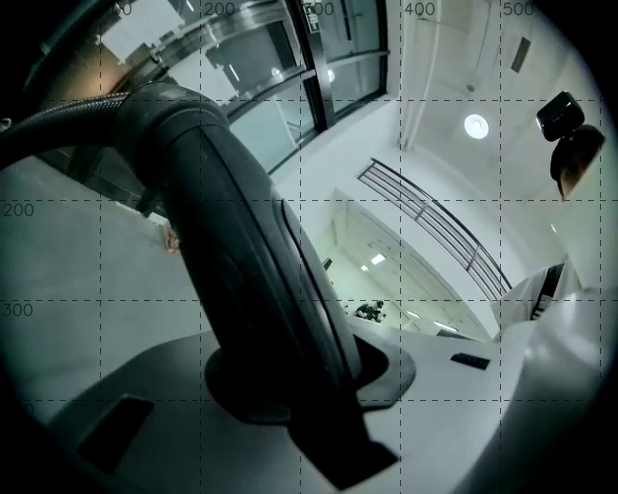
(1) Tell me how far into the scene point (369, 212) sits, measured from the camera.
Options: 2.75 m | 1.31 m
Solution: 2.75 m
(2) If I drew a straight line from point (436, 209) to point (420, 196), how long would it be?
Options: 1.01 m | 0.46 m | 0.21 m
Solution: 0.46 m
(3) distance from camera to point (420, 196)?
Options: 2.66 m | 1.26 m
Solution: 2.66 m
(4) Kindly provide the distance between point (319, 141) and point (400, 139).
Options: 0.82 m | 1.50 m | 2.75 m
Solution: 2.75 m
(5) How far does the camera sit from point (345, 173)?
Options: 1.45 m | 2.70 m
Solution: 2.70 m
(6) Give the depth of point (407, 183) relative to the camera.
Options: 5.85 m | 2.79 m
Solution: 2.79 m
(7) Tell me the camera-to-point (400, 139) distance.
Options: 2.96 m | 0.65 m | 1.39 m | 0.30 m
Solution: 2.96 m
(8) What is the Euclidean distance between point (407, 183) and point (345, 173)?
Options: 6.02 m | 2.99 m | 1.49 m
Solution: 1.49 m
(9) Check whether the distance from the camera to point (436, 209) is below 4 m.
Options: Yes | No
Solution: Yes
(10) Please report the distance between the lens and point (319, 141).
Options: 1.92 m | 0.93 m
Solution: 1.92 m
